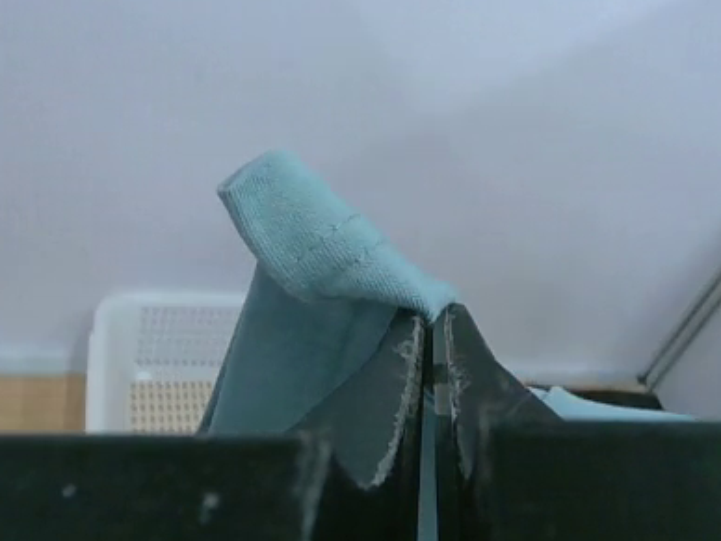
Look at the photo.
So how far away from us is pixel 714,402 in this picture?
1. 534 mm
2. 129 mm
3. 262 mm
4. 1088 mm
Answer:
4. 1088 mm
So how far away from us is pixel 682,238 in this picture?
1. 998 mm
2. 568 mm
3. 323 mm
4. 184 mm
Answer:
1. 998 mm
So how far away from us is pixel 64,296 in this picture?
1. 2839 mm
2. 5175 mm
3. 855 mm
4. 1558 mm
Answer:
3. 855 mm
So how far away from us is pixel 718,67 in this picture?
1. 497 mm
2. 804 mm
Answer:
2. 804 mm
So how far away from us is pixel 710,82 in this picture?
1. 817 mm
2. 1722 mm
3. 388 mm
4. 3629 mm
Answer:
1. 817 mm
